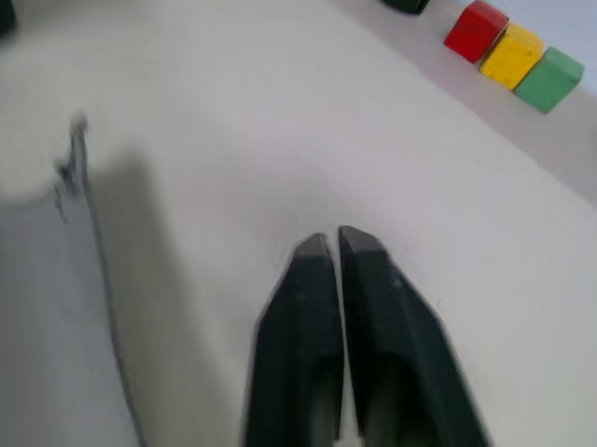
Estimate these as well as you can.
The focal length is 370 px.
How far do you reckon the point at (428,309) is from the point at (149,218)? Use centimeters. 13.3 centimeters
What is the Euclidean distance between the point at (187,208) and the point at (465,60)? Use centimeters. 31.7 centimeters
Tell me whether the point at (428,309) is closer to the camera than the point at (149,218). yes
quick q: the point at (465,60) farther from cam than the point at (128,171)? yes
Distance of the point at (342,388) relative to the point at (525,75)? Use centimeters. 37.7 centimeters
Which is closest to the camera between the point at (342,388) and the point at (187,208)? the point at (342,388)
